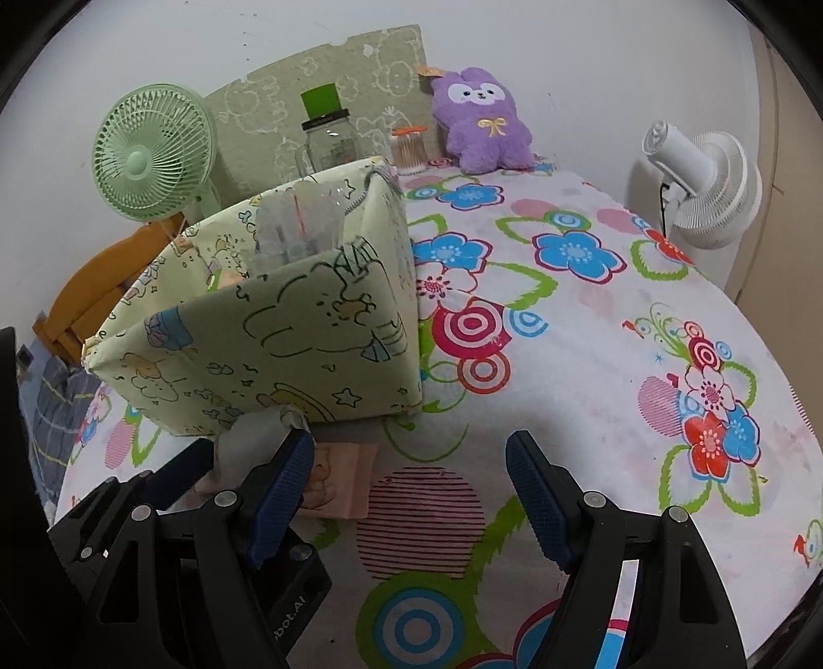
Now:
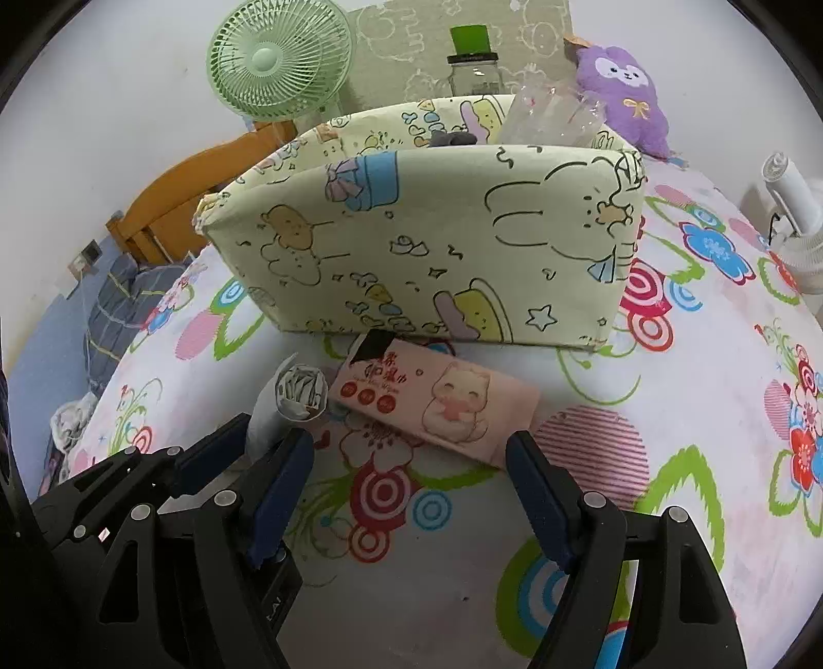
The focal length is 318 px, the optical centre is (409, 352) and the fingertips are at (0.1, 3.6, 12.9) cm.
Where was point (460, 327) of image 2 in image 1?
[289, 415]
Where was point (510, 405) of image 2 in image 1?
[350, 468]
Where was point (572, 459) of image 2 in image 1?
[400, 517]
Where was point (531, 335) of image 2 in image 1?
[347, 412]
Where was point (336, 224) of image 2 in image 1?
[167, 360]
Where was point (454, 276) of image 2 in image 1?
[261, 383]
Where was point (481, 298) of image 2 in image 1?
[290, 394]
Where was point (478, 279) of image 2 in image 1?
[278, 383]
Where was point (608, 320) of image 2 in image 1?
[410, 386]
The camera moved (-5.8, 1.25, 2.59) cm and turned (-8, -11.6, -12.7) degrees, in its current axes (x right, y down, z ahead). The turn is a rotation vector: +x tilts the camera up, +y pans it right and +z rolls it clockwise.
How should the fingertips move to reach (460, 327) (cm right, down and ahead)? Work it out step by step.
Same point in image 1: (289, 415)
Lens distortion: too large to triangulate
Depth by eye ≈ 14.7 cm
Right of the camera = (x - centre x) × depth / focal length = (460 - 409) × 14.7 / 318 = 2.4 cm
Down from the camera = (y - centre y) × depth / focal length = (327 - 352) × 14.7 / 318 = -1.2 cm
Offset = (right, down, depth) - fingertips = (2.4, -1.2, 14.7) - (0.1, 3.6, 12.9) = (2.3, -4.8, 1.8) cm
Between the fingers? no
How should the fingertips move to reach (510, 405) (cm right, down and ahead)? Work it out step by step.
Same point in image 1: (350, 468)
Lens distortion: too large to triangulate
Depth by eye ≈ 12.7 cm
Right of the camera ≈ 4.3 cm
Down from the camera ≈ 2.2 cm
Offset = (right, down, depth) - fingertips = (4.3, 2.2, 12.7) - (0.1, 3.6, 12.9) = (4.2, -1.4, -0.2) cm
Between the fingers? maybe
